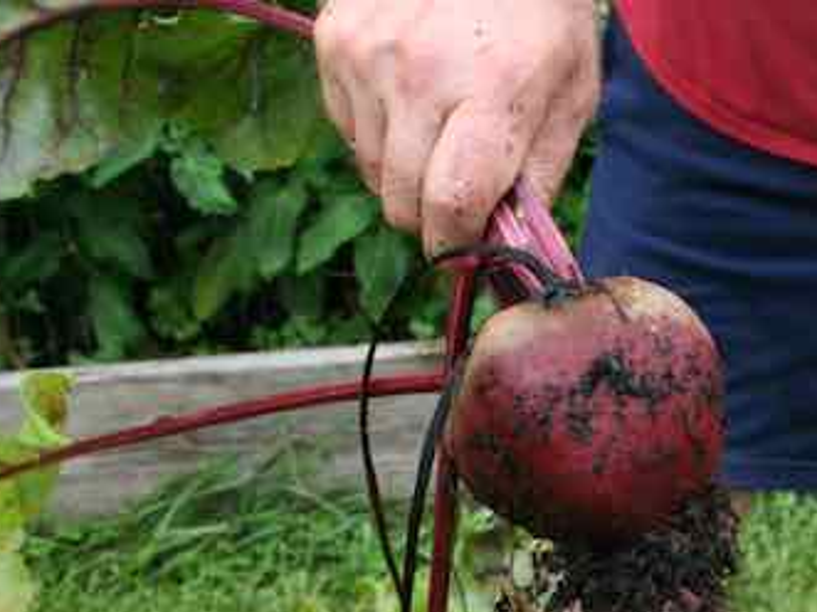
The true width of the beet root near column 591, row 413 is 12 cm.
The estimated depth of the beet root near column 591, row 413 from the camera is 119 cm.
